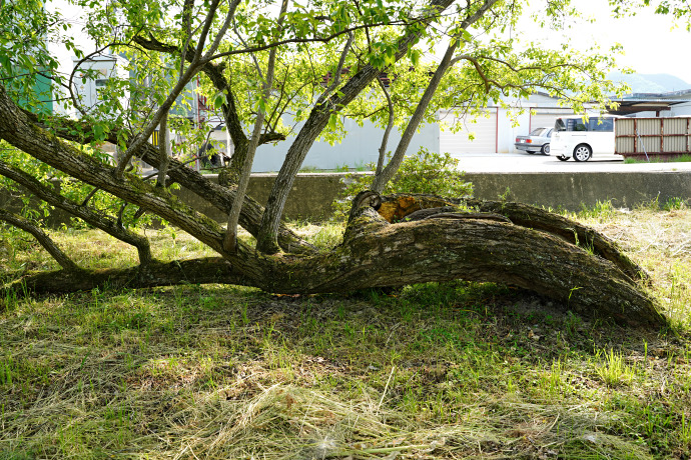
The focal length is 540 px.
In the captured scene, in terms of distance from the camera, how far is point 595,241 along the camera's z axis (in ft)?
15.7

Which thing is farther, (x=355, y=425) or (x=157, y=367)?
(x=157, y=367)

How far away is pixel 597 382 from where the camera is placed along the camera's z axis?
308cm

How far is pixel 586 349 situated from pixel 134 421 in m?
2.79

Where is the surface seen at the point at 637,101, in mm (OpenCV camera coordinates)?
(16632, -7332, 30688)

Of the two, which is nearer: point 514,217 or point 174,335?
point 174,335

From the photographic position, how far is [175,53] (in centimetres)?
458

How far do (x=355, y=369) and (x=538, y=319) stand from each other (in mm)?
1558

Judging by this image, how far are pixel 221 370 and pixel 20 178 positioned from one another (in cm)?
254

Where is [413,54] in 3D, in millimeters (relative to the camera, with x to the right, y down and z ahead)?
(375, -974, 2986)

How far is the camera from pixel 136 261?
6.22 metres

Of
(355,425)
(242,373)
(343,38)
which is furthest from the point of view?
(343,38)

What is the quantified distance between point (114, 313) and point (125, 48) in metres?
2.91

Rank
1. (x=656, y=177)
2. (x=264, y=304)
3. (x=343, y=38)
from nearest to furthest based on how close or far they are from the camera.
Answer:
(x=264, y=304)
(x=343, y=38)
(x=656, y=177)

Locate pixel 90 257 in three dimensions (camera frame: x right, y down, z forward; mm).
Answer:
(-3081, 333, 6512)

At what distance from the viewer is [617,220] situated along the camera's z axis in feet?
25.2

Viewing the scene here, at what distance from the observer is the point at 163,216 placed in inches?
178

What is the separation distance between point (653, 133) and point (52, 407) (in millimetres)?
21649

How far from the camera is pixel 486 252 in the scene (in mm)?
4152

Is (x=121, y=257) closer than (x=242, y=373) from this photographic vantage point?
No

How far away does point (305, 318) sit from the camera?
4207 mm

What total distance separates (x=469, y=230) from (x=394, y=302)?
2.89 ft

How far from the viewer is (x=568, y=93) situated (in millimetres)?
6727
